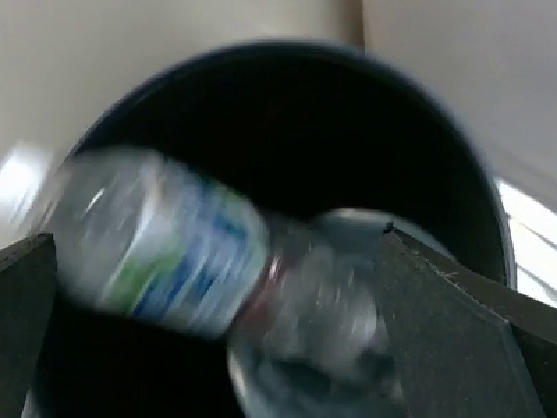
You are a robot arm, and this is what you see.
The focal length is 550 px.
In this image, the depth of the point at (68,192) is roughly 25.7cm.
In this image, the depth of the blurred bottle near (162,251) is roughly 25.2cm.
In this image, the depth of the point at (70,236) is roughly 25.0cm.
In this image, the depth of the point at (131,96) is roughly 29.0cm.
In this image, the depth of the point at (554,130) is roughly 40.1cm.
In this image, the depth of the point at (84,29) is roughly 31.6cm.
